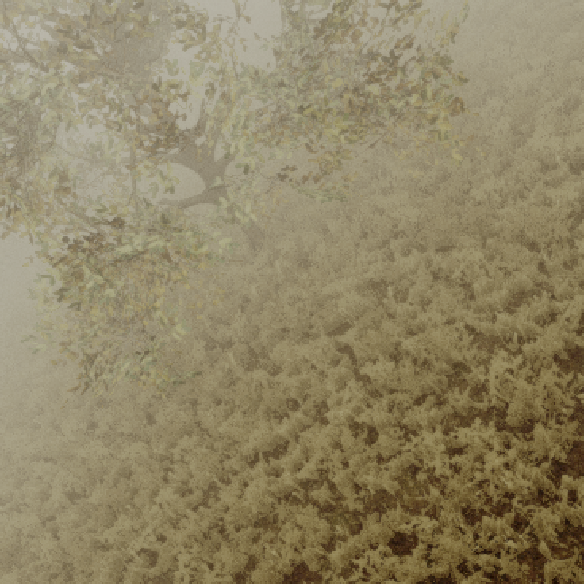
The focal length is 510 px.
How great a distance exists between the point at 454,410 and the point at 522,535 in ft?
6.68

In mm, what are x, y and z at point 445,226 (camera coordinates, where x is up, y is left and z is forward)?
(1096, -2655, 9233)

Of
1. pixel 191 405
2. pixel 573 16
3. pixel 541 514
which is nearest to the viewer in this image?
pixel 541 514

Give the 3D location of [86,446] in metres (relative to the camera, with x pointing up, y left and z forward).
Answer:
(-3.24, 4.28, 10.05)

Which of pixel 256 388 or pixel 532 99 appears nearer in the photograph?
pixel 256 388

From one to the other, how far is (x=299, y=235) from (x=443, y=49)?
772 cm

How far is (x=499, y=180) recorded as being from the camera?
9.90 metres

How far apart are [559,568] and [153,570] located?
5.53 m

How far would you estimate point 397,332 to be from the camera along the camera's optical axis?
8.28 metres

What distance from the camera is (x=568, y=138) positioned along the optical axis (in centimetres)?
944

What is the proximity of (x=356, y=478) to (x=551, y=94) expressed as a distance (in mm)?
8794

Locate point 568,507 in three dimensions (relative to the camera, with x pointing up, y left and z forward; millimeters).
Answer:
(-2256, -2866, 5242)

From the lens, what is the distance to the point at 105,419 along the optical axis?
33.0ft

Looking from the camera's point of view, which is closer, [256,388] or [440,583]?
[440,583]

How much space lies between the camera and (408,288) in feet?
30.5

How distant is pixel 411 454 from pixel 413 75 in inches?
434

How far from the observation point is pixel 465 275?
29.2 feet

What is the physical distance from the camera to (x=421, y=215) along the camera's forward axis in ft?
32.8

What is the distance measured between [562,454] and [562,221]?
4373 mm

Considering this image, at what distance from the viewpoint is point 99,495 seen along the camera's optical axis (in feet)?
28.7

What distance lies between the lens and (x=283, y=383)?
8581 mm

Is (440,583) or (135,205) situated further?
(135,205)

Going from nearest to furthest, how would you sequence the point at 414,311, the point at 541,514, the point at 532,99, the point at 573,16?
the point at 541,514 → the point at 414,311 → the point at 532,99 → the point at 573,16
